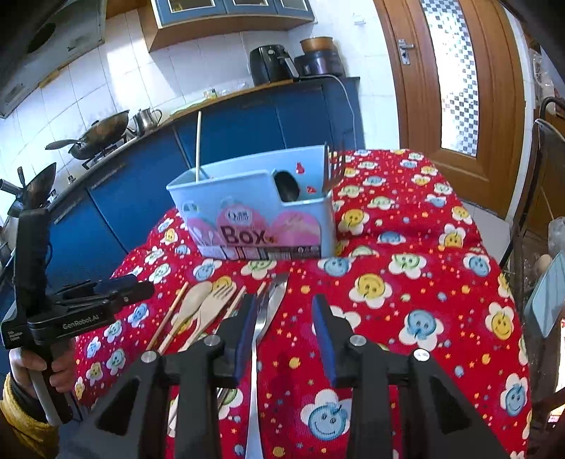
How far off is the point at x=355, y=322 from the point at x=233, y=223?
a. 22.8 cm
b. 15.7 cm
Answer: b
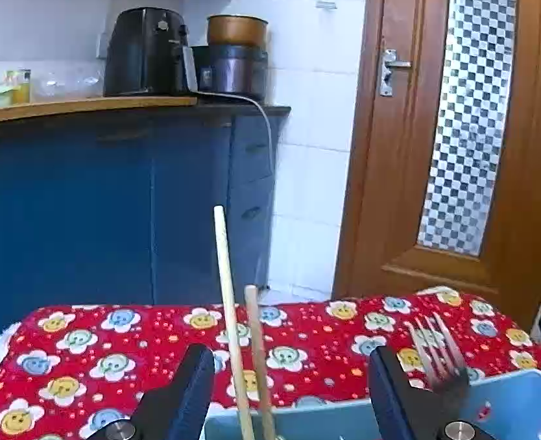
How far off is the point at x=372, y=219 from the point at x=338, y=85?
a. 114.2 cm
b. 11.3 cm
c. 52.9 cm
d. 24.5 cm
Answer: c
